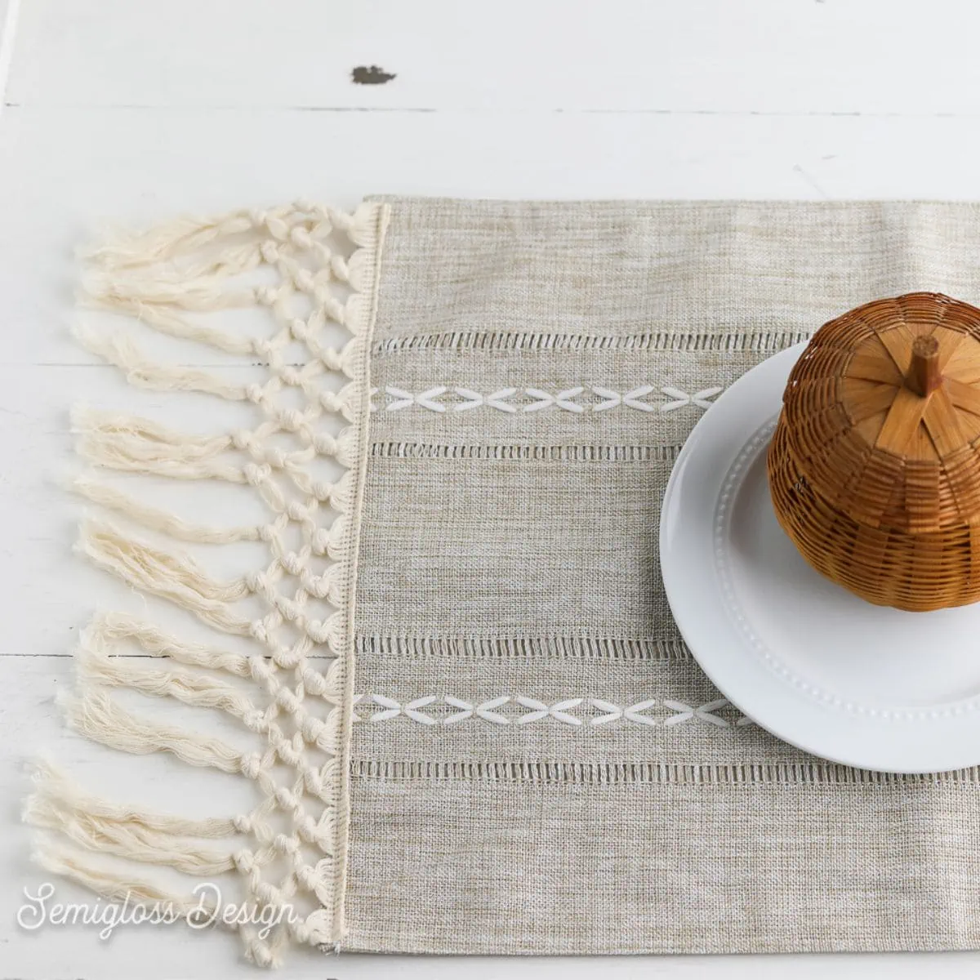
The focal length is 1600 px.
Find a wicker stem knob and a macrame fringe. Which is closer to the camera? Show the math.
Wicker stem knob: at (924, 367), depth ~ 53.8 cm
Macrame fringe: at (282, 590), depth ~ 66.1 cm
Compare the depths: 53.8 < 66.1
Answer: wicker stem knob
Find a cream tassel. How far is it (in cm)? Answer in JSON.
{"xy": [160, 515], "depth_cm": 66.9}
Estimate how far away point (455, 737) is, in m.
0.637
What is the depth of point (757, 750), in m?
0.628
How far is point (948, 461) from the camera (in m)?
0.545
